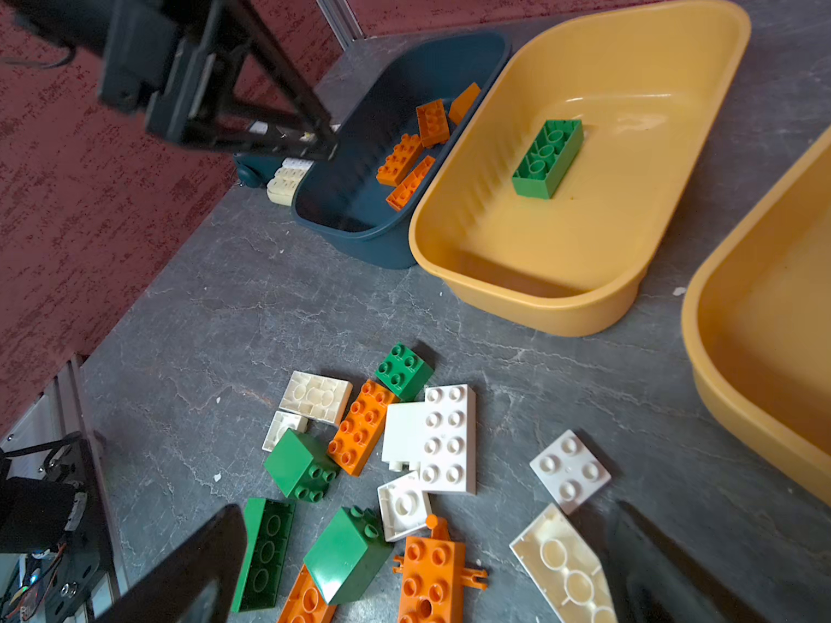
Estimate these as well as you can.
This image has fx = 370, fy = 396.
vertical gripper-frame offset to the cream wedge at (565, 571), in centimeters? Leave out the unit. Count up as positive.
-9.7
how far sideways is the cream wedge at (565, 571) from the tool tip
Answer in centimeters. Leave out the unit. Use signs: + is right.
7.2
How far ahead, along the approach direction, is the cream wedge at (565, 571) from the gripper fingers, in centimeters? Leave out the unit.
4.9
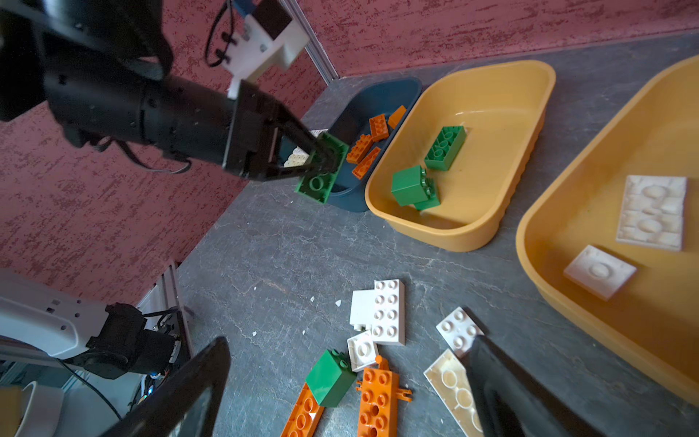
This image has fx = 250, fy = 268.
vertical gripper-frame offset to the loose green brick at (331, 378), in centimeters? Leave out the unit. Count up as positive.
-17.2
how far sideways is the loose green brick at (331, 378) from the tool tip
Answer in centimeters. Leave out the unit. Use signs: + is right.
-1.6
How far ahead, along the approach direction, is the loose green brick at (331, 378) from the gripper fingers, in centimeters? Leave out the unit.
9.6
